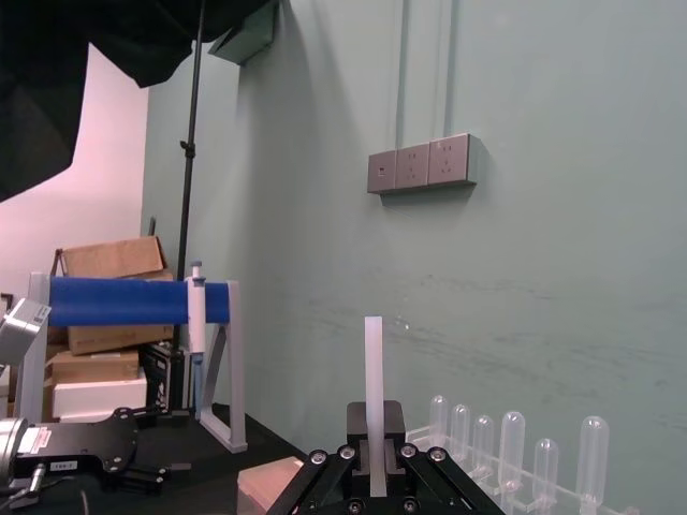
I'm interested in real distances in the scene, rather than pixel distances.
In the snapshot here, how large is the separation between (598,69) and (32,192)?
2558 millimetres

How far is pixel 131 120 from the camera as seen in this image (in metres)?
2.431

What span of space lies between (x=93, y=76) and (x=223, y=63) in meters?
1.135

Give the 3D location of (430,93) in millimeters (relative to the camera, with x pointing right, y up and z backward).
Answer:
(173, 355, -877)

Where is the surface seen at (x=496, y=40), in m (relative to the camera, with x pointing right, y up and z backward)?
(0.272, 0.411, -0.768)

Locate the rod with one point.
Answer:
(373, 370)

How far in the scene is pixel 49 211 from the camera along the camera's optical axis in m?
2.238

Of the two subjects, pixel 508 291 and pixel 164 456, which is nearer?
pixel 164 456

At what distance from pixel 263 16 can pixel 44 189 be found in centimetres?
163.6

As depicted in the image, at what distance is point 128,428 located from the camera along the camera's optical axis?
1.422ft

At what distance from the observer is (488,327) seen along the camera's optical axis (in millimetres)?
750

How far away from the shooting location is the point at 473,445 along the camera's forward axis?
0.305m

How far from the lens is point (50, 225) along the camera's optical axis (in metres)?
2.245

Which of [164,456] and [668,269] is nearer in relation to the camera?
[668,269]

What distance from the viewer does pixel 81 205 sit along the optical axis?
91.29 inches

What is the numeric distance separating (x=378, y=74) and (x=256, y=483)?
2.919 feet

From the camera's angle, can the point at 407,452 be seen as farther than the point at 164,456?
No

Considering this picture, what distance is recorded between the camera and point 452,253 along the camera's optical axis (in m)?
0.818
